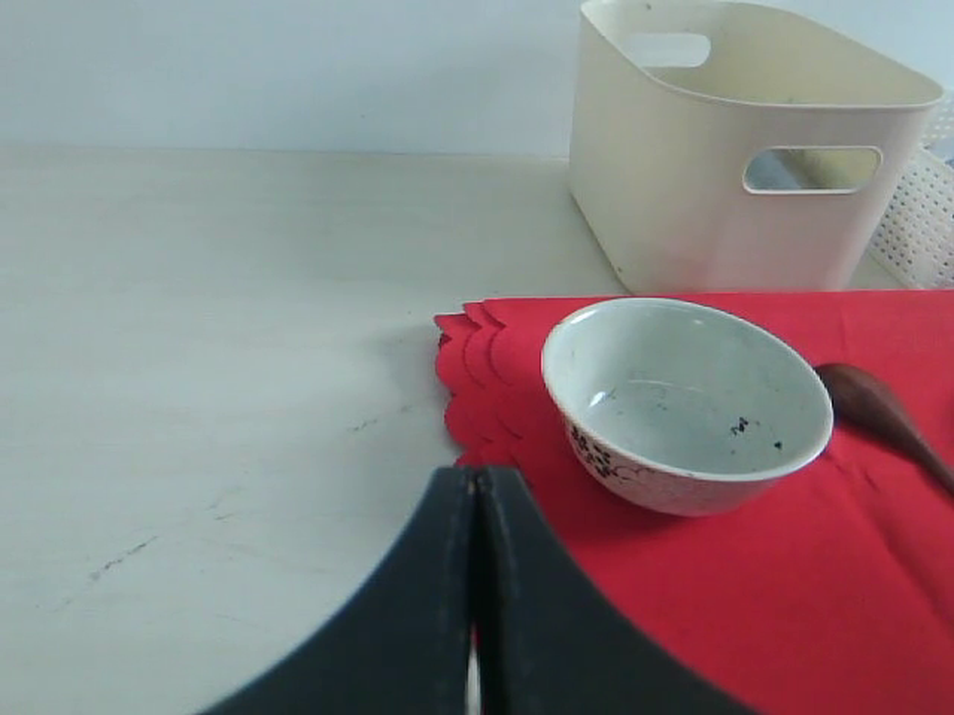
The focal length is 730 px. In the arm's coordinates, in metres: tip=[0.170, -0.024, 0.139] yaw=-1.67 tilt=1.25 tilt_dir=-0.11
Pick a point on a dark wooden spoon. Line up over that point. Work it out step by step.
Dark wooden spoon: at (866, 402)
Spot straight below the gripper: below the picture
Offset right in the picture ≈ 0.197 m
Offset up in the picture ≈ 0.184 m
Picture right, in the arm's axes = (cos(yaw), sin(yaw)) = (cos(-1.67), sin(-1.67)) = (-0.099, -0.995)
Picture up, in the arm's axes = (-sin(yaw), cos(yaw)) = (0.995, -0.099)
Move = offset right × picture right + offset up × picture up = 0.197 × (-0.099, -0.995) + 0.184 × (0.995, -0.099) = (0.164, -0.214) m
Goal = tip + move = (0.170, -0.024) + (0.164, -0.214) = (0.334, -0.238) m
Length of the move = √(0.164² + (-0.214)²) = 0.270 m
Lined up to begin with (within 0.02 m)? 0.270 ≥ 0.02, so no
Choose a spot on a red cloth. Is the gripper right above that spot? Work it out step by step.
Red cloth: at (807, 599)
Spot straight below the gripper: below the picture
Offset right in the picture ≈ 0.134 m
Offset up in the picture ≈ 0.083 m
Picture right, in the arm's axes = (cos(yaw), sin(yaw)) = (cos(-1.67), sin(-1.67)) = (-0.099, -0.995)
Picture up, in the arm's axes = (-sin(yaw), cos(yaw)) = (0.995, -0.099)
Move = offset right × picture right + offset up × picture up = 0.134 × (-0.099, -0.995) + 0.083 × (0.995, -0.099) = (0.069, -0.142) m
Goal = tip + move = (0.170, -0.024) + (0.069, -0.142) = (0.239, -0.166) m
Length of the move = √(0.069² + (-0.142)²) = 0.158 m
Lined up (within 0.02 m)? 0.158 ≥ 0.02, so no
